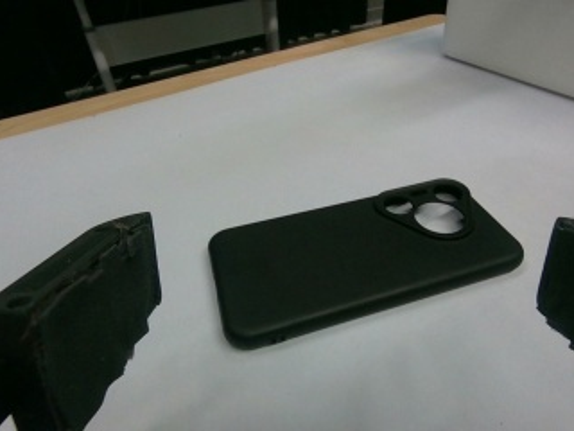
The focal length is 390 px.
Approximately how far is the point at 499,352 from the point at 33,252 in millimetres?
254

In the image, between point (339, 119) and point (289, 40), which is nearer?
point (339, 119)

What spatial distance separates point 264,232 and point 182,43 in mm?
1677

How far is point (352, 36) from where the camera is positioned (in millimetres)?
584

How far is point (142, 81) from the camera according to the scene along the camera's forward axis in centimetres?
203.0

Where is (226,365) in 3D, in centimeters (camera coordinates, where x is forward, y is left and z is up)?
(17.1, 2.6, -6.6)

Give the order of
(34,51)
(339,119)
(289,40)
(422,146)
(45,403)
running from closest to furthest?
1. (45,403)
2. (422,146)
3. (339,119)
4. (34,51)
5. (289,40)

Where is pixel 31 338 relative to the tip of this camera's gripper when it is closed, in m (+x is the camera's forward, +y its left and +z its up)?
(-0.054, 0.054, -0.011)

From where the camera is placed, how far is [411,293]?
0.610 feet

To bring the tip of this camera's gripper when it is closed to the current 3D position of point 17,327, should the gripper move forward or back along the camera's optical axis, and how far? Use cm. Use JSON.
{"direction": "back", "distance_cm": 5.5}

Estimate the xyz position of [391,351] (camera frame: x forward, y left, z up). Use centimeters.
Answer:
(17.1, -4.7, -6.1)

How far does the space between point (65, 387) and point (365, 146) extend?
0.276 m

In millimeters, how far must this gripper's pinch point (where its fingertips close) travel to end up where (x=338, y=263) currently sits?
91

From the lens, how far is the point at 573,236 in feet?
0.256

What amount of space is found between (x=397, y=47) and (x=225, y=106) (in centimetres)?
25.2

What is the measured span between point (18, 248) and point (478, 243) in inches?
10.35

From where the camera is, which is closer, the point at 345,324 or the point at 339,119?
the point at 345,324

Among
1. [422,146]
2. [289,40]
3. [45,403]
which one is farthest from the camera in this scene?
[289,40]

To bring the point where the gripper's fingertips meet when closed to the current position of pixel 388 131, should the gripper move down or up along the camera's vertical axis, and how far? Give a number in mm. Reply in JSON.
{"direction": "up", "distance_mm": 77}

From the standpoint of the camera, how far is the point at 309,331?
179 mm

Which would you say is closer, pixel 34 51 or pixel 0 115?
pixel 34 51

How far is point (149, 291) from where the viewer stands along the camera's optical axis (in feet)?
0.294

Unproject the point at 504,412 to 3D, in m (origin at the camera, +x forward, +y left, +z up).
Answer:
(0.148, -0.087, -0.078)

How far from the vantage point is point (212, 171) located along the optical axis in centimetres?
29.0

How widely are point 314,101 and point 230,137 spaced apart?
9.8 centimetres

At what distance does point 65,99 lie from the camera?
1551mm

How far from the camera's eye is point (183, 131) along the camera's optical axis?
1.111ft
